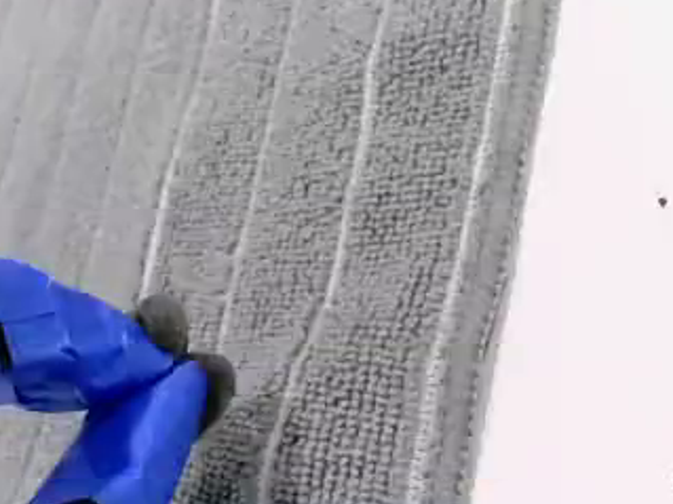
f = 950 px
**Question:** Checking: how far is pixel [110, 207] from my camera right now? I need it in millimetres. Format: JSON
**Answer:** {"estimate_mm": 188}

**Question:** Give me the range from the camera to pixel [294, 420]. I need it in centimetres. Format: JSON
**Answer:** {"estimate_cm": 14.4}

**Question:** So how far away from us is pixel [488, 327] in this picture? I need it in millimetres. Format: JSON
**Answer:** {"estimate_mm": 132}

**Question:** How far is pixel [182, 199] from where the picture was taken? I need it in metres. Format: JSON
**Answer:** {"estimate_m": 0.175}

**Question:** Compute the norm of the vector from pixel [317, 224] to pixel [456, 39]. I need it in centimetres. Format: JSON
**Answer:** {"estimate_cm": 3.6}

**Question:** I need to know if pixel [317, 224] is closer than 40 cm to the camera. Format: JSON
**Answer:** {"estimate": true}

